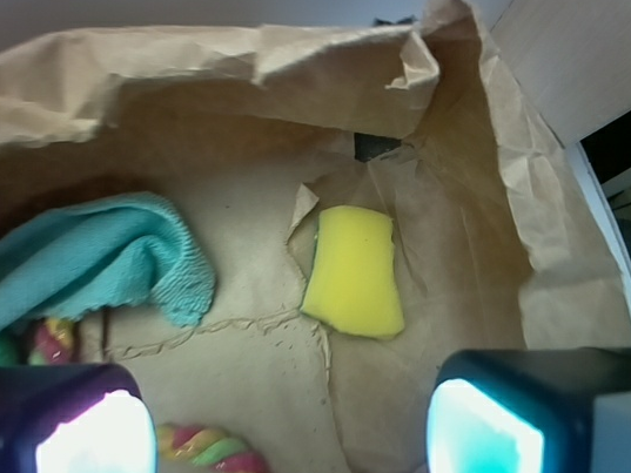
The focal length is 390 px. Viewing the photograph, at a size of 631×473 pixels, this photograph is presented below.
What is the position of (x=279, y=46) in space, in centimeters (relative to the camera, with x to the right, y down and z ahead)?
(-0.8, -4.5, 9.2)

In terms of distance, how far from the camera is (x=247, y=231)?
204 mm

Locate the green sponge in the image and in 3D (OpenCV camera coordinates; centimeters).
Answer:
(355, 272), at (1.8, 1.6, 17.3)

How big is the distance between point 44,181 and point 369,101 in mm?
150

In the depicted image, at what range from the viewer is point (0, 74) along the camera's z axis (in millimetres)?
93

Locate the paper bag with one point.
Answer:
[508,166]

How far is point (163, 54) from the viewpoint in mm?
93

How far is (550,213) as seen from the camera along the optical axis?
84mm

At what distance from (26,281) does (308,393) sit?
0.14m

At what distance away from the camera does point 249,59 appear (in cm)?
9.2

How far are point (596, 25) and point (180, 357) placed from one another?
9.52 inches

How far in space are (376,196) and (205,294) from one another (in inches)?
4.01

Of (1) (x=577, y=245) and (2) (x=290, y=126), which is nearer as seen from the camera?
(1) (x=577, y=245)

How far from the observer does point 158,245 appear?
178mm

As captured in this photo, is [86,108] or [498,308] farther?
[498,308]

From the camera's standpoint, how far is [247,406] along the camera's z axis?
18.5 centimetres

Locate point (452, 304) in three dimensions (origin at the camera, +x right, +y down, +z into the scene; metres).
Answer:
(0.067, 0.033, 0.194)

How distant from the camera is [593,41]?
0.545ft

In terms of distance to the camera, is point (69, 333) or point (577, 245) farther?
point (69, 333)
